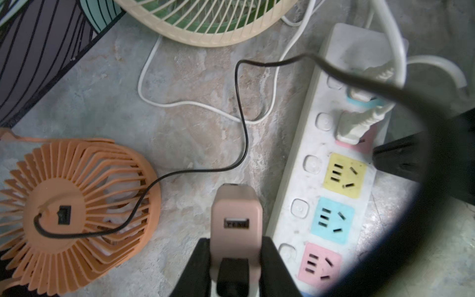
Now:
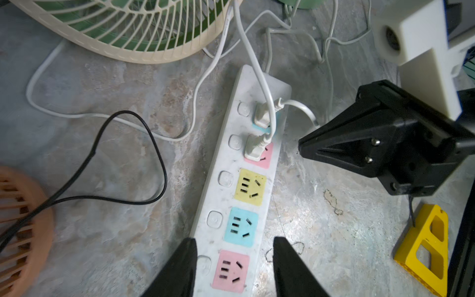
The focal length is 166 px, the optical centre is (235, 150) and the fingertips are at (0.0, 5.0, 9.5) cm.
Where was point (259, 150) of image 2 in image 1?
[361, 130]
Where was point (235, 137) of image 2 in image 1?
[324, 115]
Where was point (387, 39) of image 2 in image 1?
out of view
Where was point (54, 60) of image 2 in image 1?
[153, 57]
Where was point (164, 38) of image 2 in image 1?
[244, 14]
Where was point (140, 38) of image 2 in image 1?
[220, 21]
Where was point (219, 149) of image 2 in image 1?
[304, 130]
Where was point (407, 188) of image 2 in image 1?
out of view
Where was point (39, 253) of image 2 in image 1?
[153, 217]
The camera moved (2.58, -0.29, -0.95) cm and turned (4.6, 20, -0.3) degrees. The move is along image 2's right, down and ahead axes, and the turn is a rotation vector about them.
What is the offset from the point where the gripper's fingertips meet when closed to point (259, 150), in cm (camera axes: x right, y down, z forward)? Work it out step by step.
Same point in image 1: (361, 130)
Lens distortion: small
With the camera's turn undone = (361, 130) rotated by (-4.6, -20, 0.3) degrees = (286, 146)
Shift in x = 286 − 259 = 27 px
Pixels from centre = 286 − 235 = 51 px
Depth = (focal length × move right − pixels from centre × move ahead) / shift = (166 × 2.58 − 51 × (-0.95)) / 27 = (428.28 − (-48.45)) / 27 = 476.73 / 27 = 17.7 cm
Right of the camera = (x − centre x) × depth / focal length = (259 − 235) × 17.7 / 166 = 2.6 cm
Down from the camera = (y − centre y) × depth / focal length = (150 − 150) × 17.7 / 166 = 0.0 cm
From the fingertips = (right, down, depth) − fingertips = (2.6, 0.0, 17.7) − (0.0, 5.0, 9.5) = (2.6, -5.0, 8.2) cm
If I closed now, would that point be between the fingertips? no
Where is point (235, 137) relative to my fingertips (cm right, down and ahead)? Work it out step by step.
Same point in image 1: (324, 115)
Lens distortion: small
With the camera's turn undone = (324, 115) rotated by (-4.6, -20, 0.3) degrees = (258, 132)
Shift in x = 258 − 235 = 23 px
Pixels from centre = 258 − 235 = 23 px
Depth = (focal length × move right − pixels from centre × move ahead) / shift = (166 × 2.58 − 23 × (-0.95)) / 23 = (428.28 − (-21.85)) / 23 = 450.13 / 23 = 19.6 cm
Right of the camera ≈ 0.1 cm
Down from the camera ≈ -1.4 cm
From the fingertips = (right, down, depth) − fingertips = (0.1, -1.4, 19.6) − (0.0, 5.0, 9.5) = (0.1, -6.4, 10.1) cm
If I closed now, would that point be between the fingertips? no
